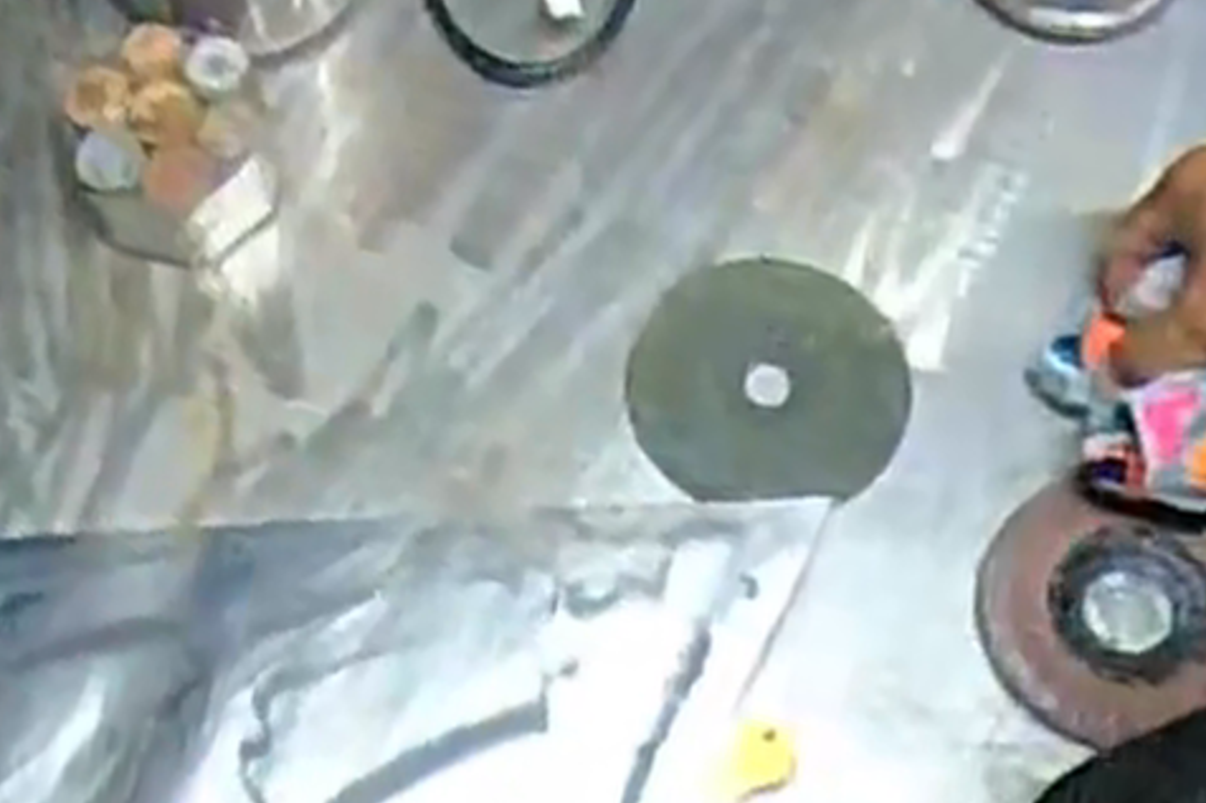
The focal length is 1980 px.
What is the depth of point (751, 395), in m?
0.707
